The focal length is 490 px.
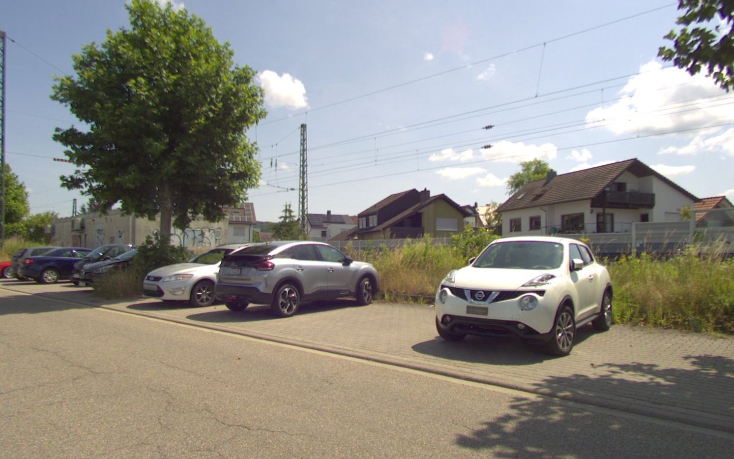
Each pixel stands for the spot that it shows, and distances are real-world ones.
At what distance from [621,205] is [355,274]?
38.2m

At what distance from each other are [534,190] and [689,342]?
4826 centimetres

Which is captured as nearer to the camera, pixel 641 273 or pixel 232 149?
pixel 641 273

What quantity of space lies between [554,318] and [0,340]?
841cm

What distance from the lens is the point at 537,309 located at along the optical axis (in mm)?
6345

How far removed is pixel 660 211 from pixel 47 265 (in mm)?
46050

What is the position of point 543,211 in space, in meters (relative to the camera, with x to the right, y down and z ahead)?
(16.92, -1.69, 48.48)

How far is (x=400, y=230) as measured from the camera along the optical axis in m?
47.9

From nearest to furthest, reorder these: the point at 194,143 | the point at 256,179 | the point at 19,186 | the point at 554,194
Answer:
the point at 194,143
the point at 256,179
the point at 19,186
the point at 554,194

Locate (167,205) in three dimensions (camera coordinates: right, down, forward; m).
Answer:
(-6.13, -0.70, 14.78)

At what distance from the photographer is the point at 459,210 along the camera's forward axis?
5042 centimetres

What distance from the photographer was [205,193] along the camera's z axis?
15.6 metres

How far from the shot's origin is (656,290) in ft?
31.3

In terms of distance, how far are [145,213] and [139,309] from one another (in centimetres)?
387

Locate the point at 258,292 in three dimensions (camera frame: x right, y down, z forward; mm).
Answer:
(-2112, 1186, 9363)

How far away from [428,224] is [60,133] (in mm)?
38639

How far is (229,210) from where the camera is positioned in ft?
57.2

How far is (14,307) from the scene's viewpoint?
12216mm

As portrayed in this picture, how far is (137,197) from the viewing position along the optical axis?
1389 cm

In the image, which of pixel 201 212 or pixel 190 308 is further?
pixel 201 212

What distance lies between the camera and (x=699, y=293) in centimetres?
899

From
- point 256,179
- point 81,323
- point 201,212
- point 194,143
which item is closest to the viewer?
point 81,323

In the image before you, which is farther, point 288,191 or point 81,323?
point 288,191
